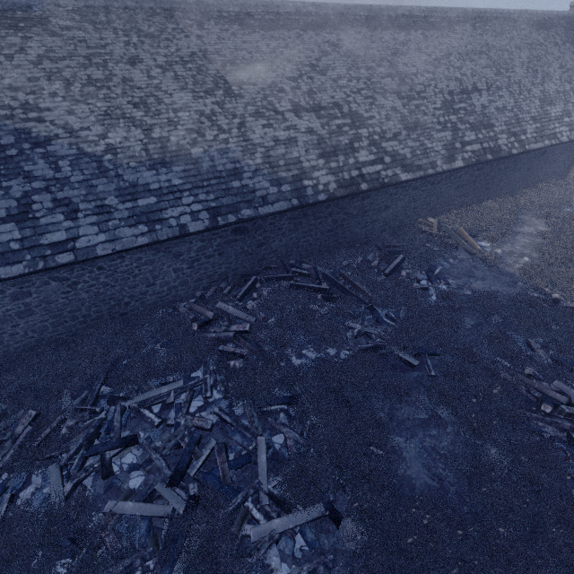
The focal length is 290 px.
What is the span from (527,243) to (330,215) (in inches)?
377

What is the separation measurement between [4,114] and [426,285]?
1463cm

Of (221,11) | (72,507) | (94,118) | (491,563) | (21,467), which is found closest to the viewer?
(491,563)

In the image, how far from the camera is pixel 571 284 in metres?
10.3

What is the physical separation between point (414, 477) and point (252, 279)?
25.6 feet

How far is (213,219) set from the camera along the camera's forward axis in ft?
31.2

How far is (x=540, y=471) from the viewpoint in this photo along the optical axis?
230 inches

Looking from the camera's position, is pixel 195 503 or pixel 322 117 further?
pixel 322 117

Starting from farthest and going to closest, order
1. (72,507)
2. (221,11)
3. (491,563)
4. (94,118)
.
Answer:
(221,11) → (94,118) → (72,507) → (491,563)

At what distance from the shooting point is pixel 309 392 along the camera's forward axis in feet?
24.6

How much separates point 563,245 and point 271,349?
13.6m

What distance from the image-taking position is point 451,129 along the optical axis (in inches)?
551

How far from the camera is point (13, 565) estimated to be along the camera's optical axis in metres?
5.06

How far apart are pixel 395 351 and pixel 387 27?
53.8ft

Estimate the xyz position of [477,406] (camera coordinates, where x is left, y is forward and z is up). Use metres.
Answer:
(-4.84, 7.28, -3.04)

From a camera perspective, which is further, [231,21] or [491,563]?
[231,21]

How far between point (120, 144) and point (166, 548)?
34.5 ft

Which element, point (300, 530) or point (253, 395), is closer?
point (300, 530)

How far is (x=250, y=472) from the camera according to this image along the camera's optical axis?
629cm

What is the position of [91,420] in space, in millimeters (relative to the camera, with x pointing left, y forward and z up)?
(4916, 7199, -3341)

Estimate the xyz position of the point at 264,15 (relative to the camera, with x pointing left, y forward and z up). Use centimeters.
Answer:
(97, 1219, 1152)

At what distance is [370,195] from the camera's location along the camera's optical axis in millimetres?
12234

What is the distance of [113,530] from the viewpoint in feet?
17.7
